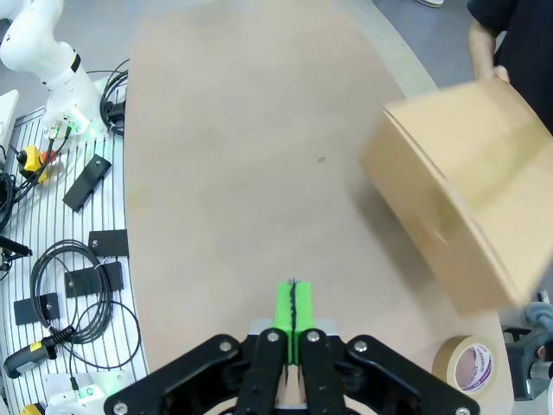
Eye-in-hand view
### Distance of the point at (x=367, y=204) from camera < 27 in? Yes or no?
yes

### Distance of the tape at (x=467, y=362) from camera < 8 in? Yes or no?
no

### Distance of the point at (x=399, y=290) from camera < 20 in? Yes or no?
yes

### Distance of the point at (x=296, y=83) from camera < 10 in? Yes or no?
no

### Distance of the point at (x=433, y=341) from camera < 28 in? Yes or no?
yes

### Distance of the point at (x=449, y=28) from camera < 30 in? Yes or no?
no

